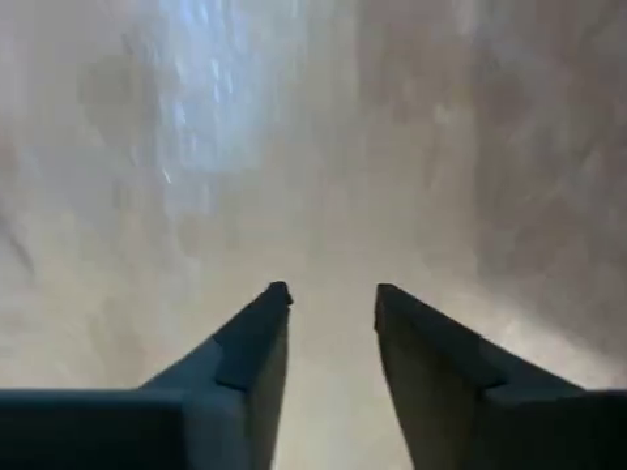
> What depth would a depth sensor at the camera report for the surface at (510,26)? [cm] Roughly is fine. Tell me briefly.
From the lens, the surface at (510,26) is about 17 centimeters away.
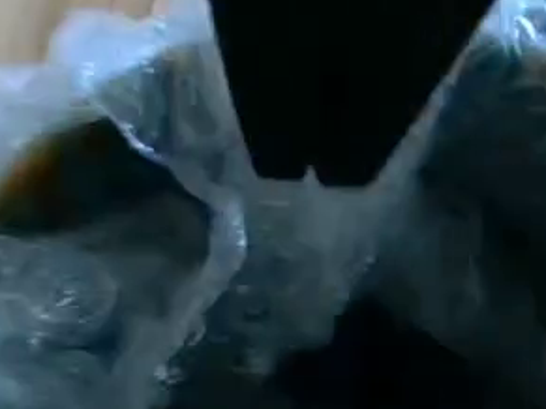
> What depth would a depth sensor at the camera report for the surface at (344,318)? [cm] Roughly is fine. Tell me briefly.
From the lens, the surface at (344,318) is about 9 centimeters away.
